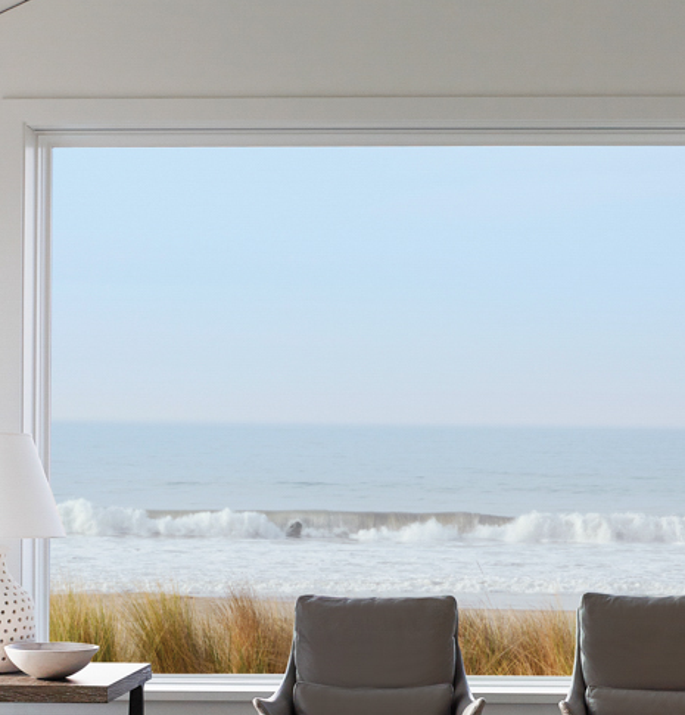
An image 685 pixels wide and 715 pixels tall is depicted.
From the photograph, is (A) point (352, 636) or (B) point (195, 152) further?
(B) point (195, 152)

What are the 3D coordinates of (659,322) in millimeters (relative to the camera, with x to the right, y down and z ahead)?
(1281, -141, 5878)

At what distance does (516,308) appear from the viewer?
5.88 m

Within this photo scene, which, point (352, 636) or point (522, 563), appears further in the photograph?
point (522, 563)

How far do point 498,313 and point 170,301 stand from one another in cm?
132

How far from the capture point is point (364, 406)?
5.86 m

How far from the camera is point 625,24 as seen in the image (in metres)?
5.44

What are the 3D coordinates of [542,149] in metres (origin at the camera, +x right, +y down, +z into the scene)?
(0.79, -0.81, 5.74)

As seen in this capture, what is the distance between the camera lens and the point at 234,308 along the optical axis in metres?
5.90

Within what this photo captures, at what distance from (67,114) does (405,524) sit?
2.07 meters

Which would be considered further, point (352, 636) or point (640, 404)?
point (640, 404)

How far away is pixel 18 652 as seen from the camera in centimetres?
458

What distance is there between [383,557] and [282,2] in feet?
7.25

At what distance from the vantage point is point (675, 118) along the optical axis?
5.39 meters

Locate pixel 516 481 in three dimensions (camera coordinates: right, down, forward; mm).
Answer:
(704, 502, 5863)

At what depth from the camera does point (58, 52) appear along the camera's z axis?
5601 millimetres

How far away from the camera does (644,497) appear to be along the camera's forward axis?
5825 millimetres

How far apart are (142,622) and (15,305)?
132 centimetres

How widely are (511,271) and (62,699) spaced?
2.52 metres

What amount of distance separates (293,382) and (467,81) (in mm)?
1372

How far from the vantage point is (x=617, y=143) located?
18.1 feet
